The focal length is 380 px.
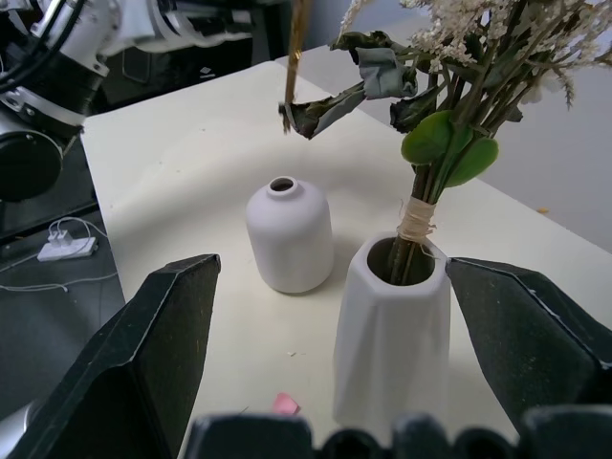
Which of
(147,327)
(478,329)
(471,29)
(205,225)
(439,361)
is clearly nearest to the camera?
(147,327)

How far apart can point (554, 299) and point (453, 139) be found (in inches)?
3.58

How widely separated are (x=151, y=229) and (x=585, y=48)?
40.3 cm

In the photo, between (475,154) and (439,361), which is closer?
(475,154)

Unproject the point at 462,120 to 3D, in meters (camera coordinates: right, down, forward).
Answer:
(0.059, -0.040, 0.139)

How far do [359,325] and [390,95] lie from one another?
10.7 centimetres

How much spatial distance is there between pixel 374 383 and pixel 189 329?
0.145 metres

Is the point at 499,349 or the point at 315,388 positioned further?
the point at 315,388

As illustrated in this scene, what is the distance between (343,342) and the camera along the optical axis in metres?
0.202

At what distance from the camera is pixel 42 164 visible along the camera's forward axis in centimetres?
32.5

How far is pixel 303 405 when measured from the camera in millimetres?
262

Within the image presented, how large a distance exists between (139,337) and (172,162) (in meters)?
0.502

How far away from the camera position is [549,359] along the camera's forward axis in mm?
65

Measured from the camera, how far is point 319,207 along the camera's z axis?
29.7 cm

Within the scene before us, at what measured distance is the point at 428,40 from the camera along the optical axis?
0.116 m

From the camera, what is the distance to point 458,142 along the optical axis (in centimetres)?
14.6

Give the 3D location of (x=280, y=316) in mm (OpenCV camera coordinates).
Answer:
(-18, 73, 320)

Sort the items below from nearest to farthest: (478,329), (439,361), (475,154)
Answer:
(478,329), (475,154), (439,361)

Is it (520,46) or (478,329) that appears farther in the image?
(520,46)

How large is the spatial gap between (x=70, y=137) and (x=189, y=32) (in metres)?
0.145

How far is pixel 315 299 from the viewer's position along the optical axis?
0.328m

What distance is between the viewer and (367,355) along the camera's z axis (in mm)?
187

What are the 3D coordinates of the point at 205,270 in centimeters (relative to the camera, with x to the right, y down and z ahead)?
(-2.4, 1.0, 9.3)
